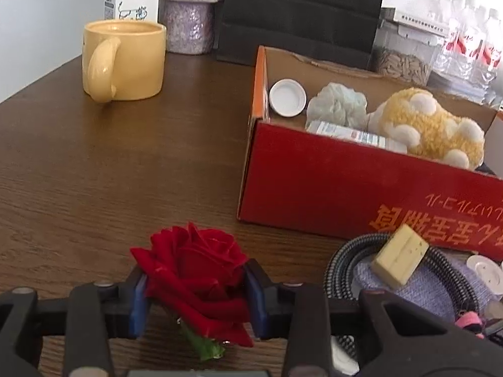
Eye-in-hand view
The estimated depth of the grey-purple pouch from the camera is 17 centimeters.
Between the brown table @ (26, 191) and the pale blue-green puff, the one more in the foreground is the brown table.
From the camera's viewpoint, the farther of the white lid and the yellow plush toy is the white lid.
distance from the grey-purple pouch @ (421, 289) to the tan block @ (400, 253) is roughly 3 centimeters
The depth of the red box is 21 centimeters.
